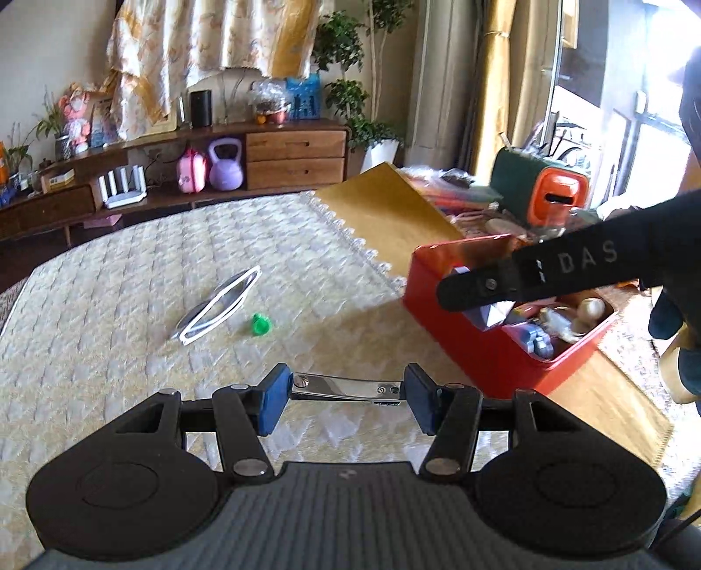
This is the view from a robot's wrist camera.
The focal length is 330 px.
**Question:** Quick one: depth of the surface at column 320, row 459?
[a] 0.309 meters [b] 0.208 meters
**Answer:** [b] 0.208 meters

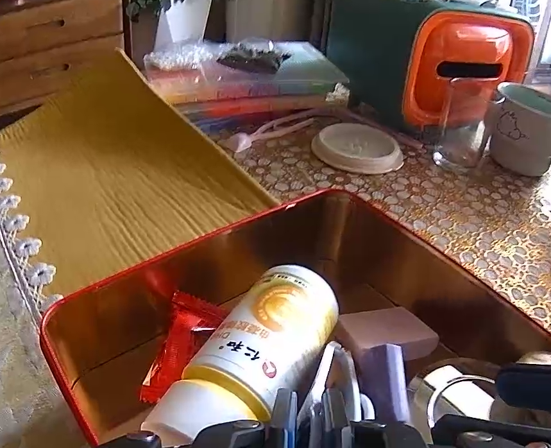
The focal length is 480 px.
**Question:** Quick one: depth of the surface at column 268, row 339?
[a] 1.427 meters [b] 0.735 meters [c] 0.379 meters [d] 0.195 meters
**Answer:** [d] 0.195 meters

